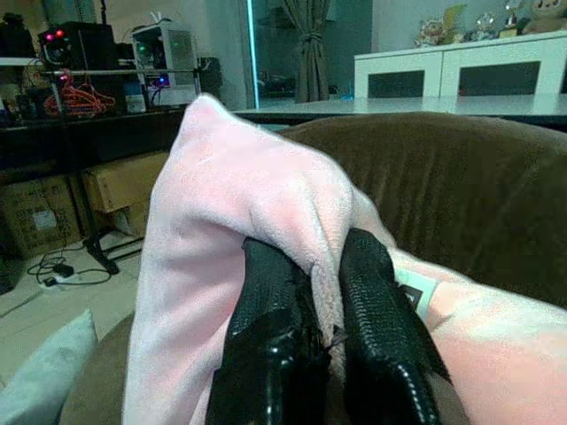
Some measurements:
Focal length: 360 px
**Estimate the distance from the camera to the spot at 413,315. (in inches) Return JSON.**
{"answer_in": 2.4}

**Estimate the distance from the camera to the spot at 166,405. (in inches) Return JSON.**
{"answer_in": 4.4}

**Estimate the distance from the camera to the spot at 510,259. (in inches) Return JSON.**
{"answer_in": 17.6}

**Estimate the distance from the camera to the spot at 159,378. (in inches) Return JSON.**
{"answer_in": 4.6}

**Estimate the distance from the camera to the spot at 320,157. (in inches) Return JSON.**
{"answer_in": 4.2}

